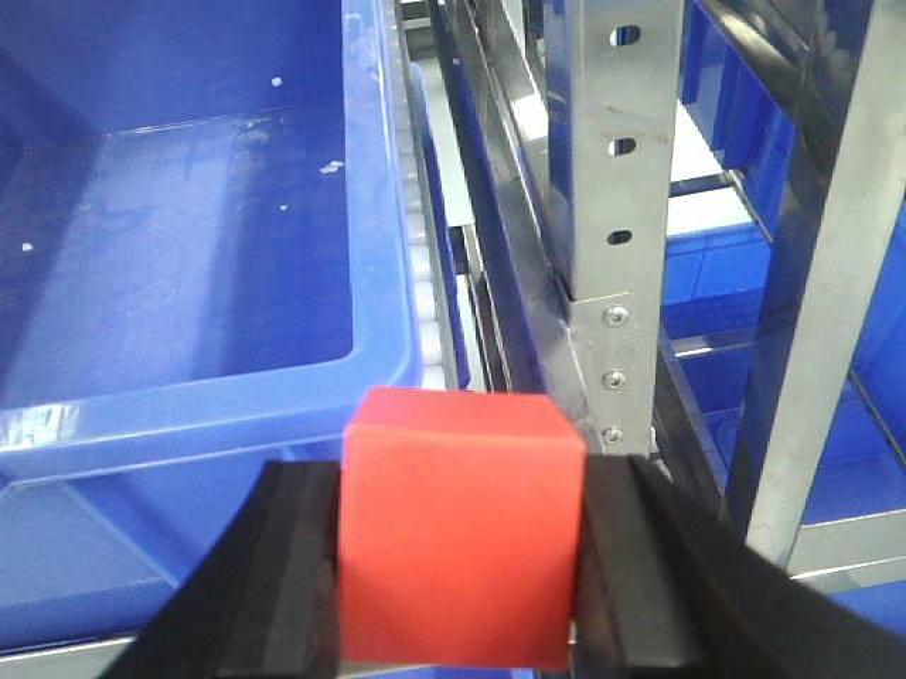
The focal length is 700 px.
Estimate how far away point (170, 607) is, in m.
0.076
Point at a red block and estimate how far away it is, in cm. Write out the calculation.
Pixel: (460, 525)
Endpoints: (339, 523), (580, 533)
Apparent size = √((580 − 339)² + (533 − 523)²) = 241 px
True size ≈ 3.3 cm
Distance = focal length × true size ÷ apparent size = 700 × 3.3 ÷ 241 = 9.6 cm
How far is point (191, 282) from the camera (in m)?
0.482
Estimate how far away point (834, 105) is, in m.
0.307
